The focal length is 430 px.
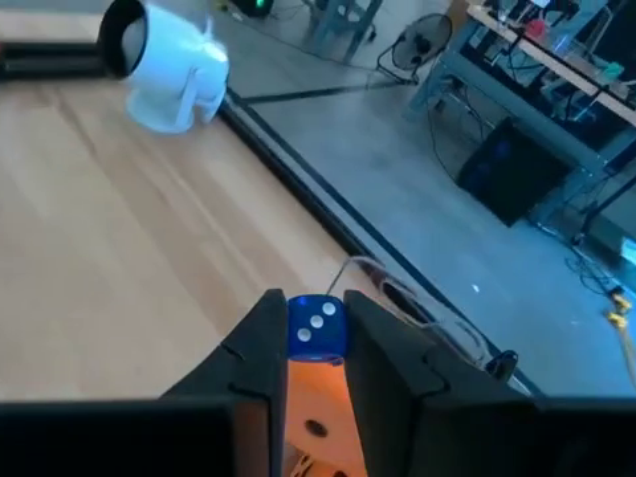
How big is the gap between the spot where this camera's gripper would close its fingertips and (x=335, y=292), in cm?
45.6

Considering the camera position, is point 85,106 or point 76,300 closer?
point 76,300

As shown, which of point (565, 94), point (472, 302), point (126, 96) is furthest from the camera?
point (565, 94)

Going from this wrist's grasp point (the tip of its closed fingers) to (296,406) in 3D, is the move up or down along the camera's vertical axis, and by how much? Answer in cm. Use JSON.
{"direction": "down", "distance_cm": 9.2}

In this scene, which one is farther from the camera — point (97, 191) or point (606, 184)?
point (606, 184)

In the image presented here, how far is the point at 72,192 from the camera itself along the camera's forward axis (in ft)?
1.553

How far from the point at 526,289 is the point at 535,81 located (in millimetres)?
1437

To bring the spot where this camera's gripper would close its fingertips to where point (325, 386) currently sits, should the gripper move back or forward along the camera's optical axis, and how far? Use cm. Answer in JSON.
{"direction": "forward", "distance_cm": 15.7}

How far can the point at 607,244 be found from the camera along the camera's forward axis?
9.975ft

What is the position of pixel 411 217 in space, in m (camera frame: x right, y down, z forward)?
(0.497, -0.112, 2.388)

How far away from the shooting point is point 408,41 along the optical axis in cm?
365.2

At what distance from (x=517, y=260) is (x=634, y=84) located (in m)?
1.303

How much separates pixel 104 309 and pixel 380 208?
1998 mm

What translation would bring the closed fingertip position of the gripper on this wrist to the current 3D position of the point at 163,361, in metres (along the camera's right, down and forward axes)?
(-0.147, 0.099, 0.288)

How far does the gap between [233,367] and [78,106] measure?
0.633 metres

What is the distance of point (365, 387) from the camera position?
86mm

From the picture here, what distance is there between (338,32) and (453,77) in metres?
1.085

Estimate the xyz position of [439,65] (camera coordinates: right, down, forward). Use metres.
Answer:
(0.848, -1.224, 3.123)

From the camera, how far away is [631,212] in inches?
138.48

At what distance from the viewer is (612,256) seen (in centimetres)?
301.2

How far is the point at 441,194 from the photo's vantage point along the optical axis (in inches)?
107.11

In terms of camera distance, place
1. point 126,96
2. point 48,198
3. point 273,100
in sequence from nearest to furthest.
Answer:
point 48,198 < point 126,96 < point 273,100

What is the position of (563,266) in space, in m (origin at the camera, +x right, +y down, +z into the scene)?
(1.488, 0.173, 2.770)

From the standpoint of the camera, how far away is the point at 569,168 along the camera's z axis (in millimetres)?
2542

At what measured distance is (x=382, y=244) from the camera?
211.5 centimetres

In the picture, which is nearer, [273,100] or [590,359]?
[590,359]

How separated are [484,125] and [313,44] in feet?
4.765
